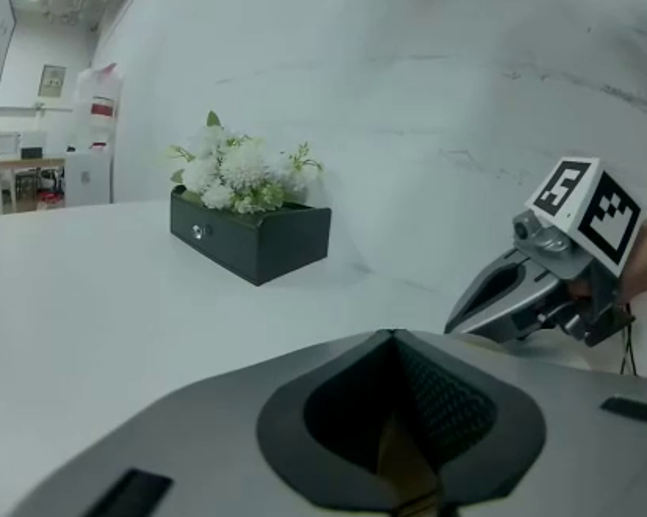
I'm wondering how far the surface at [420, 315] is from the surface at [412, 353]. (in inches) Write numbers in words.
seven inches
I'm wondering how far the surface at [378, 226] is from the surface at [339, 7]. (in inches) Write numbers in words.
fifteen inches
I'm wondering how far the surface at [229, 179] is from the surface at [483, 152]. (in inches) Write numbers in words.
thirteen inches
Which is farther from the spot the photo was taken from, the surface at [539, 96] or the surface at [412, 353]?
the surface at [539, 96]
